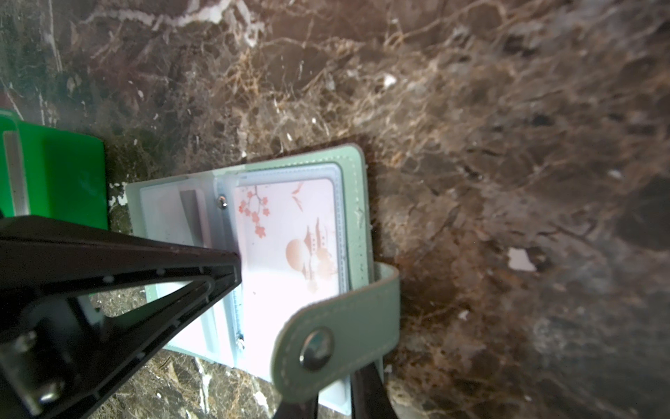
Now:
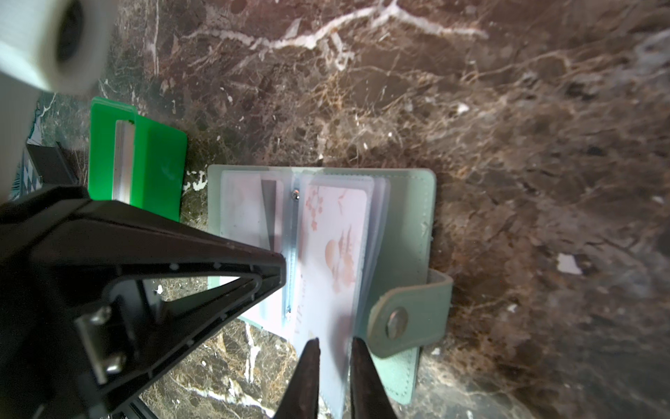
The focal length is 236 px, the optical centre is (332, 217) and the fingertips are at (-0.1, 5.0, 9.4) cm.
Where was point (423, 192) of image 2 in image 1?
[352, 173]
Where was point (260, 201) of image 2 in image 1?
[182, 216]
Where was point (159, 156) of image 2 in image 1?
[72, 169]
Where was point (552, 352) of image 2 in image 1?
[509, 362]
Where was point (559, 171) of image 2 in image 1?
[502, 149]
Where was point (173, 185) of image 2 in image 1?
[96, 201]
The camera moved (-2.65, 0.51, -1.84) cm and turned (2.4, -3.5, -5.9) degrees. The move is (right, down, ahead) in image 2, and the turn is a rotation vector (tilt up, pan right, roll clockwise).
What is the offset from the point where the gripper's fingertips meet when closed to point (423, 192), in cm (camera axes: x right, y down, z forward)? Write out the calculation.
In image 1: (352, 173)
Lens distortion: small
Corrected for the turn = (352, 173) rotated by (-2.4, 3.5, 5.9) degrees = (370, 186)
Disparity in x = 370 - 423 = -53 px
Pixels from centre = 370 - 332 = 38 px
Depth = (focal length * move right - pixels from centre * move ahead) / disparity = (236 * (-2.65) - 38 * (-1.84)) / (-53) = (-625.4 - (-69.92)) / (-53) = -555.48 / (-53) = 10.5 cm
Right of the camera = (x - centre x) * depth / focal length = (423 - 332) * 10.5 / 236 = 4.0 cm
Down from the camera = (y - centre y) * depth / focal length = (192 - 217) * 10.5 / 236 = -1.1 cm
Offset = (right, down, depth) - fingertips = (4.0, -1.1, 10.5) - (-0.1, 5.0, 9.4) = (4.1, -6.1, 1.1) cm
Between the fingers? no
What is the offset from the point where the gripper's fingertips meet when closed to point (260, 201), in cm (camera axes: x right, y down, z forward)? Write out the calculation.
In image 1: (182, 216)
Lens distortion: small
Corrected for the turn = (182, 216) rotated by (-2.4, 3.5, 5.9) degrees = (202, 212)
Disparity in x = 202 - 260 = -58 px
Pixels from centre = 202 - 332 = -130 px
Depth = (focal length * move right - pixels from centre * move ahead) / disparity = (236 * (-2.65) - (-130) * (-1.84)) / (-58) = (-625.4 - 239.2) / (-58) = -864.6 / (-58) = 14.9 cm
Right of the camera = (x - centre x) * depth / focal length = (260 - 332) * 14.9 / 236 = -4.5 cm
Down from the camera = (y - centre y) * depth / focal length = (201 - 217) * 14.9 / 236 = -1.0 cm
Offset = (right, down, depth) - fingertips = (-4.5, -1.0, 14.9) - (-0.1, 5.0, 9.4) = (-4.4, -6.0, 5.5) cm
Between the fingers? no
